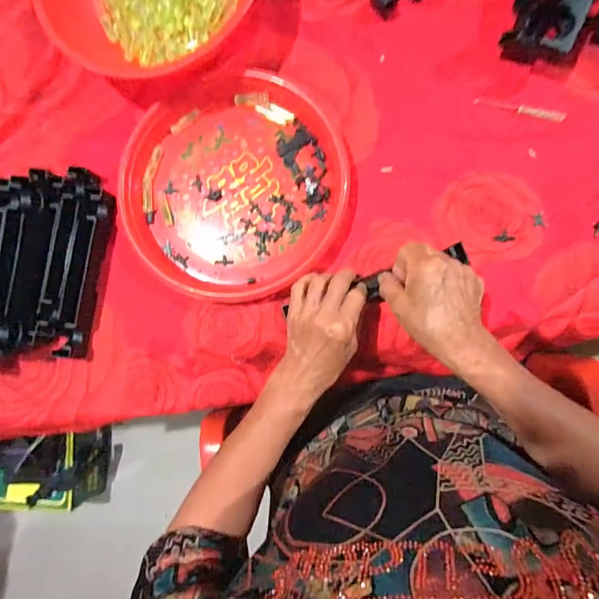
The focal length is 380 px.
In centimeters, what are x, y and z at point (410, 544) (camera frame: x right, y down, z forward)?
(6.5, 14.4, 22.5)

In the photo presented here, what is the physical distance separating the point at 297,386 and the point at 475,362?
0.520 ft

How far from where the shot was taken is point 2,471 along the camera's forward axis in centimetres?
91.9

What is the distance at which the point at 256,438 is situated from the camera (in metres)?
0.37

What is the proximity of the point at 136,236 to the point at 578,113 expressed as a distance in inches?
19.42

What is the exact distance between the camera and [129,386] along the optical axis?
1.431 feet

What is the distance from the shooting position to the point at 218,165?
44.7cm

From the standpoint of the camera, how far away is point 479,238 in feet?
1.35

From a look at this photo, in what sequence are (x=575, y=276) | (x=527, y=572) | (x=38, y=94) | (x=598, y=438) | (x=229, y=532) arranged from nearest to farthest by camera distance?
1. (x=527, y=572)
2. (x=598, y=438)
3. (x=229, y=532)
4. (x=575, y=276)
5. (x=38, y=94)

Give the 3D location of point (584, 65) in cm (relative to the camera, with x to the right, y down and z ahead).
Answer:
(30.4, -25.0, 41.0)

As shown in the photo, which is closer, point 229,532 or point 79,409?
point 229,532

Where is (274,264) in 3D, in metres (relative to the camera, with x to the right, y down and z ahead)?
(-0.028, -0.040, 0.437)

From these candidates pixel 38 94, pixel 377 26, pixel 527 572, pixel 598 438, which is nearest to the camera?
pixel 527 572

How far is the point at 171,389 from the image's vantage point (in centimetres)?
44.2

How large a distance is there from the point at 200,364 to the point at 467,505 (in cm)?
30.5

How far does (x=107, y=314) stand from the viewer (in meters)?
0.45

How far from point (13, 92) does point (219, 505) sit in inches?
21.95

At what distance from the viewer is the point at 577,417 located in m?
0.32

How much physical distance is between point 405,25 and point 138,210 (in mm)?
372

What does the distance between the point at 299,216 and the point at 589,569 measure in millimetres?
366

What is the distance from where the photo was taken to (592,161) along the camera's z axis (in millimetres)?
397

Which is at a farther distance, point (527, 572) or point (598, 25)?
point (598, 25)

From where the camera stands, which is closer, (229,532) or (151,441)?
(229,532)
